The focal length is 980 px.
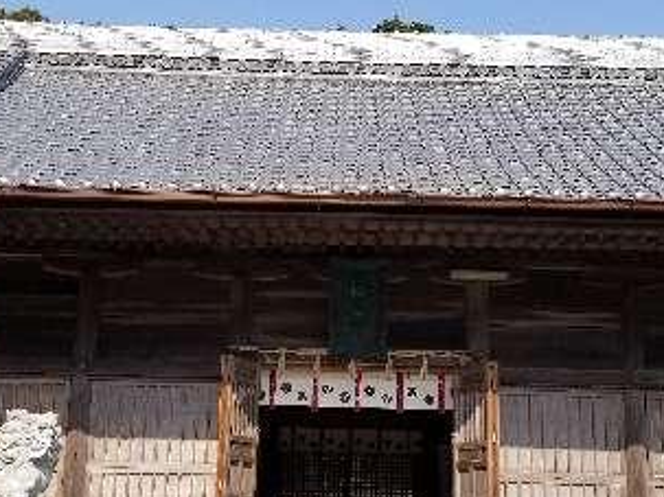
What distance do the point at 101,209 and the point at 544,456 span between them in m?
5.87

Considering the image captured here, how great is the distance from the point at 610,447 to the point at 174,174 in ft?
20.3

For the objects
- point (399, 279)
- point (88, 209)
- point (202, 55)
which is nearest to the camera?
point (88, 209)

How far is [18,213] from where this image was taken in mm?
10495

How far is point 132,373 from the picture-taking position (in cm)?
1190

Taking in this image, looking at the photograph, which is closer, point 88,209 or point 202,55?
point 88,209

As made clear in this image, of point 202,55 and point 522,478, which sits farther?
point 202,55

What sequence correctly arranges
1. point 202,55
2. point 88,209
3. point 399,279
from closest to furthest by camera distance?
point 88,209 < point 399,279 < point 202,55

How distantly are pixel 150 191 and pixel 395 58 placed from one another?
789cm

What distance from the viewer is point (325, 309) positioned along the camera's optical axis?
39.9 feet

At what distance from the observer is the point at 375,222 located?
10421mm

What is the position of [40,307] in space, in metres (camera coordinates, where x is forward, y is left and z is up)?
(12.23, 3.61, -0.74)

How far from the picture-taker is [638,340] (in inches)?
468

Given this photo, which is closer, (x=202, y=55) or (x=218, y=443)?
(x=218, y=443)

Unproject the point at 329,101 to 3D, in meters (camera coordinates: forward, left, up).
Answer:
(15.79, 0.03, 2.31)

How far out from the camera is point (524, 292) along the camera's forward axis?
39.9ft

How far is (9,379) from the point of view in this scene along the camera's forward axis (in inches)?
469

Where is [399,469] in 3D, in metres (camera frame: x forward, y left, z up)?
(19.07, -1.34, -4.38)

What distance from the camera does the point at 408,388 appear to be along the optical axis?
1207 centimetres

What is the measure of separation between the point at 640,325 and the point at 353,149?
436 cm

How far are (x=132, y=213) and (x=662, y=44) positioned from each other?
1046cm

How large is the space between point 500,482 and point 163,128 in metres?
6.92

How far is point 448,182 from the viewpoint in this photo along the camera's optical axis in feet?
36.8
